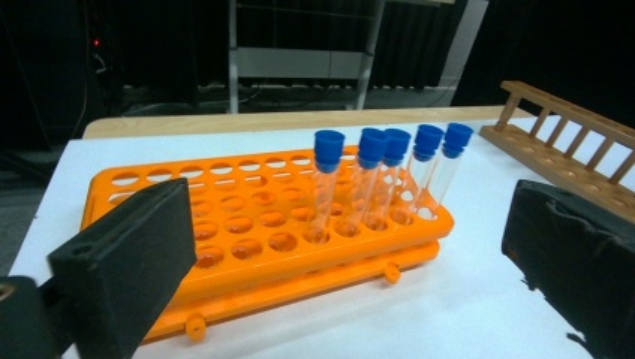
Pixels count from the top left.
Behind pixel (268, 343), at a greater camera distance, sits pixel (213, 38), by 69.0 in.
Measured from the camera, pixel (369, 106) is 87.8 in away.
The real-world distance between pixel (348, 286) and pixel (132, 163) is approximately 9.7 in.
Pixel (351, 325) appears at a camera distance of 8.4 in.
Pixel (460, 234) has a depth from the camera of 12.0 in.
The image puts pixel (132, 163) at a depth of 12.9 in.
